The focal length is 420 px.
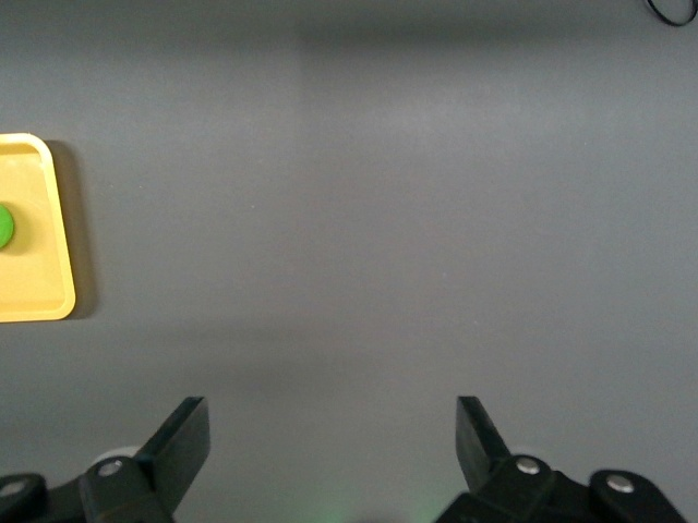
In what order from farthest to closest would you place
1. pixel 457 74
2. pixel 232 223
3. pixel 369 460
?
pixel 369 460, pixel 232 223, pixel 457 74

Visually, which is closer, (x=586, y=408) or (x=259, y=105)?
(x=259, y=105)

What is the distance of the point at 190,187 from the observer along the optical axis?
0.604 metres

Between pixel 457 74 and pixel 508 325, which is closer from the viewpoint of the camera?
pixel 457 74

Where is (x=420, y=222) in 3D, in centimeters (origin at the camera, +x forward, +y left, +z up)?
(60.2, -9.8, 5.7)

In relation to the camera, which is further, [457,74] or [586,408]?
[586,408]

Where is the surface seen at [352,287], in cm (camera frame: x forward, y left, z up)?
(62.3, -0.1, -3.5)

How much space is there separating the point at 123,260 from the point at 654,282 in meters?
0.782

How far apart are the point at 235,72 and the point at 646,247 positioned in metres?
0.628

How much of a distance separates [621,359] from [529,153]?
1.118 ft

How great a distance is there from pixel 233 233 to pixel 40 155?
0.280 m

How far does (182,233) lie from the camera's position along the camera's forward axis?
0.616 m

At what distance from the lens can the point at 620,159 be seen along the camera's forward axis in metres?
0.577

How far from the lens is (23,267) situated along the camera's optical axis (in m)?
0.632

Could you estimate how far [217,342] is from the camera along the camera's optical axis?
2.119 ft

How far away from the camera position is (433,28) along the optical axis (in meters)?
0.554

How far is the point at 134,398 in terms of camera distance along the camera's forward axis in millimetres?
668

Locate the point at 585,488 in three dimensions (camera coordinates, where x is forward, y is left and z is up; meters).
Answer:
(0.103, -0.057, -0.056)

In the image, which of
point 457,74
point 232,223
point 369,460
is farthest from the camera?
point 369,460

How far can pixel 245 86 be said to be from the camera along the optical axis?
575 millimetres

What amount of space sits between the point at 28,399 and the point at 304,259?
510 mm

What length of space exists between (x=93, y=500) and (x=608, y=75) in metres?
0.684

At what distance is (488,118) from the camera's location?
57.2 cm
